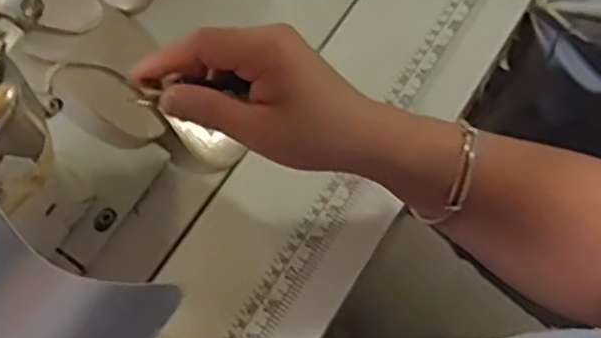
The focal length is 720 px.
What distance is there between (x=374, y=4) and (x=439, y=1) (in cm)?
5.0

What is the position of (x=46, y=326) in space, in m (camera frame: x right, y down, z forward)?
(-0.120, 0.075, 0.334)

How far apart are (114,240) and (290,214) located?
0.121 m

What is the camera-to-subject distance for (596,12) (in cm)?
54.1

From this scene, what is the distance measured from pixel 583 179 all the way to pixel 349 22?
233 mm

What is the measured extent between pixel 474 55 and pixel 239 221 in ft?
0.942

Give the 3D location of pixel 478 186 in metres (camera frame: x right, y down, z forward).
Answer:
(0.097, 0.009, 0.410)

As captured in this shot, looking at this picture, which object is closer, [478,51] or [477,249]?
[477,249]

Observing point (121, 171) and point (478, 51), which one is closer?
point (121, 171)

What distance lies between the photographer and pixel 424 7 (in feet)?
1.875

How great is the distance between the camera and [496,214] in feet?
1.349

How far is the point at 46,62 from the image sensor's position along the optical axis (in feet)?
1.627

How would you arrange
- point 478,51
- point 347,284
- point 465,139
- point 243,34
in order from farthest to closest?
point 478,51 > point 347,284 > point 465,139 > point 243,34

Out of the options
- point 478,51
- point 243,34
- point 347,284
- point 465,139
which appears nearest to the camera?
point 243,34

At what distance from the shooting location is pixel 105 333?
35.2 cm

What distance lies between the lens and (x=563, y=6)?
1.792ft

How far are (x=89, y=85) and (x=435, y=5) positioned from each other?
273 millimetres

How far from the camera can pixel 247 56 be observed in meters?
0.361

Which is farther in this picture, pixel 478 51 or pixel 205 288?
pixel 478 51

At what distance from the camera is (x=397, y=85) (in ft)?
1.745

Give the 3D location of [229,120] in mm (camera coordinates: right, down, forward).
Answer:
(-36, -25, 362)

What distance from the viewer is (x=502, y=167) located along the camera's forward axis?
41.6 centimetres

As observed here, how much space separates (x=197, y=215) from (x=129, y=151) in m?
0.066
